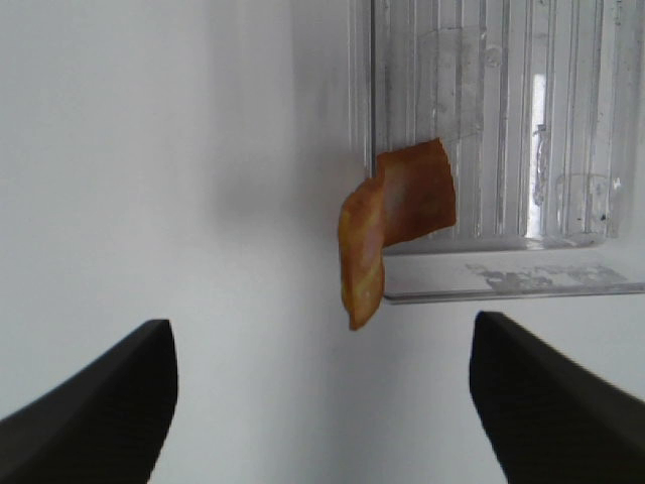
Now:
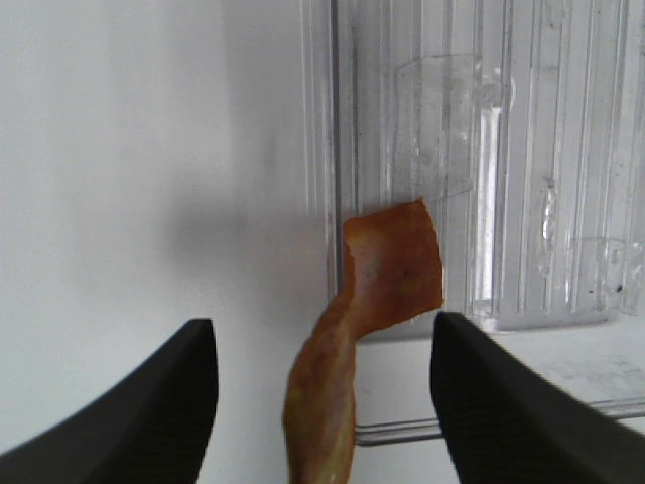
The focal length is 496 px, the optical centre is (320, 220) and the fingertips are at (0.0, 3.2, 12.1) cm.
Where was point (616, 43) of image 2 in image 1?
[595, 15]
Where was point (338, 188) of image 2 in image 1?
[373, 130]
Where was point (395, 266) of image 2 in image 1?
[417, 192]
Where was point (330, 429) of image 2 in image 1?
[366, 257]
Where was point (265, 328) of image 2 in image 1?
[316, 241]
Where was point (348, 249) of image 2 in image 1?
[381, 177]
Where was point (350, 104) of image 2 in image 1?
[383, 65]
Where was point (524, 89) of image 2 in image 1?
[520, 52]
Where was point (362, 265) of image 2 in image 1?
[392, 191]
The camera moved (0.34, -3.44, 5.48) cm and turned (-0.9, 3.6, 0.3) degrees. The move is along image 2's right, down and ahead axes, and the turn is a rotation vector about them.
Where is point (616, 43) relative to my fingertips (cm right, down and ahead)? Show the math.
In image 1: (595, 15)
Lens distortion: small
Corrected for the turn = (595, 15) rotated by (0.9, -3.6, -0.3) degrees = (556, 11)
Disparity in x = 556 - 616 = -60 px
Pixels from centre = 556 - 320 = 236 px
Depth = (focal length * move right - pixels from centre * move ahead) / disparity = (496 * 0.34 - 236 * 5.48) / (-60) = (168.64 - 1293.28) / (-60) = -1124.64 / (-60) = 18.7 cm
Right of the camera ~ 11.0 cm
Down from the camera ~ -6.6 cm
Offset = (right, down, depth) - fingertips = (11.0, -6.6, 18.7) - (0.0, 3.2, 12.1) = (11.0, -9.8, 6.6) cm
Between the fingers? no
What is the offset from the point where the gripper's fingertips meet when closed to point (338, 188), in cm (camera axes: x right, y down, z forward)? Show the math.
In image 1: (373, 130)
Lens distortion: small
Corrected for the turn = (373, 130) rotated by (0.9, -3.6, -0.3) degrees = (341, 122)
Disparity in y = 122 - 188 = -66 px
Pixels from centre = 122 - 220 = -98 px
Depth = (focal length * move down - pixels from centre * move ahead) / disparity = (496 * (-3.44) - (-98) * 5.48) / (-66) = (-1706.24 - (-537.04)) / (-66) = -1169.2 / (-66) = 17.7 cm
Right of the camera = (x - centre x) * depth / focal length = (338 - 320) * 17.7 / 496 = 0.6 cm
Down from the camera = (y - centre y) * depth / focal length = (188 - 220) * 17.7 / 496 = -1.1 cm
Offset = (right, down, depth) - fingertips = (0.6, -1.1, 17.7) - (0.0, 3.2, 12.1) = (0.6, -4.3, 5.6) cm
Between the fingers? no
